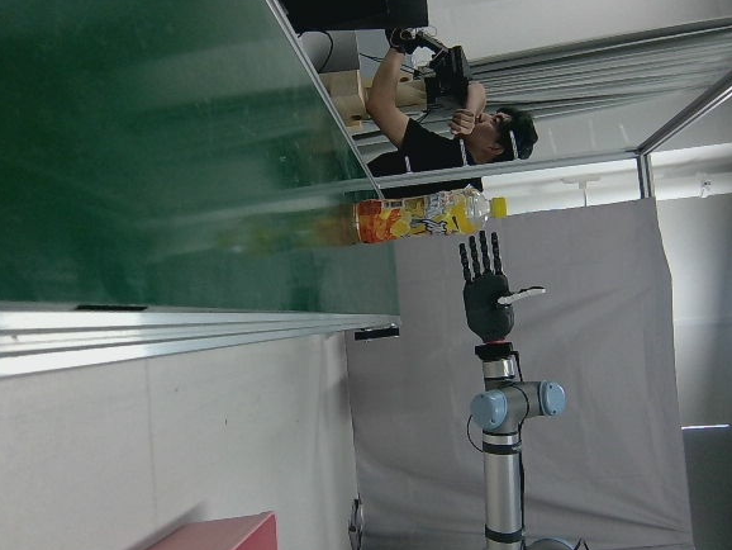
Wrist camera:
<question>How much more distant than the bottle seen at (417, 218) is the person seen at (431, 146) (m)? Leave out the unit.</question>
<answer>1.11</answer>
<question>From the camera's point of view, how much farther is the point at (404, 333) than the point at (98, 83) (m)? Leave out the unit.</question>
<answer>1.54</answer>
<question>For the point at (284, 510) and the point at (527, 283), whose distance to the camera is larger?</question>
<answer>point at (527, 283)</answer>
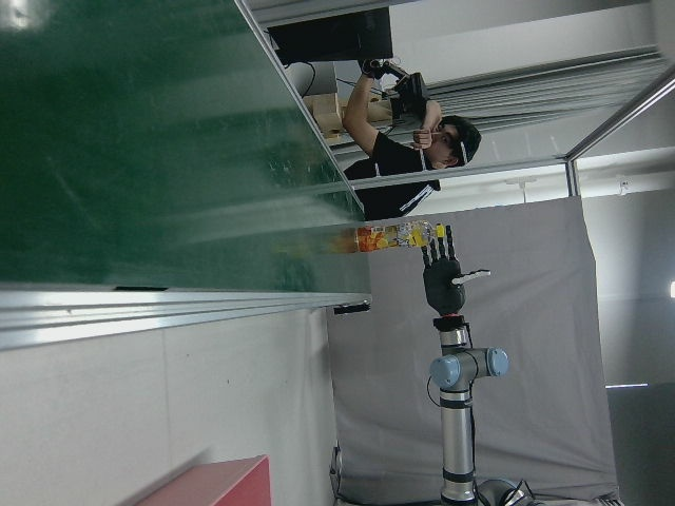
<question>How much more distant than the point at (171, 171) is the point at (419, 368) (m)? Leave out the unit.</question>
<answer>1.46</answer>
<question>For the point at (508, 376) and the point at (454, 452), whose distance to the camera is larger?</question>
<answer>point at (508, 376)</answer>
